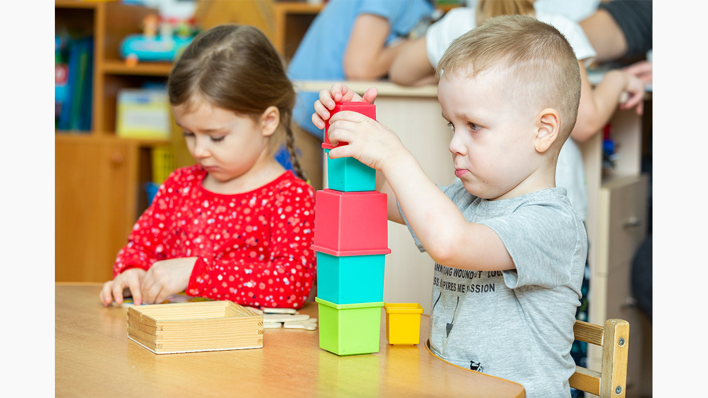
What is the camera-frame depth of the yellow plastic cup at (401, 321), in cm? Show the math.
Edge pixels: (403, 302), (403, 344)
Physical size across the line of sight ≈ 4.9 cm
Size in the image = 344 - 302 = 42 px
Focal length ≈ 1570 px
Depth = focal length · physical size / size in the image = 1570 · 4.9 / 42 = 183.2 cm
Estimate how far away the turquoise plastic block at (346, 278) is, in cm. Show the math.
Edge pixels: (316, 278), (383, 278)
Physical size across the line of sight ≈ 7.4 cm
Size in the image = 383 - 316 = 67 px
Depth = focal length · physical size / size in the image = 1570 · 7.4 / 67 = 173.4 cm
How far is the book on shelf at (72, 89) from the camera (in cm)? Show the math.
Edge pixels: (74, 38), (73, 131)
Physical size across the line of sight ≈ 26.9 cm
Size in the image = √((74 - 73)² + (131 - 38)²) = 93 px
Depth = focal length · physical size / size in the image = 1570 · 26.9 / 93 = 454.1 cm
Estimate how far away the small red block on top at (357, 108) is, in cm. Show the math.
Edge pixels: (326, 120), (375, 120)
Physical size across the line of sight ≈ 5.4 cm
Size in the image = 375 - 326 = 49 px
Depth = focal length · physical size / size in the image = 1570 · 5.4 / 49 = 173.0 cm
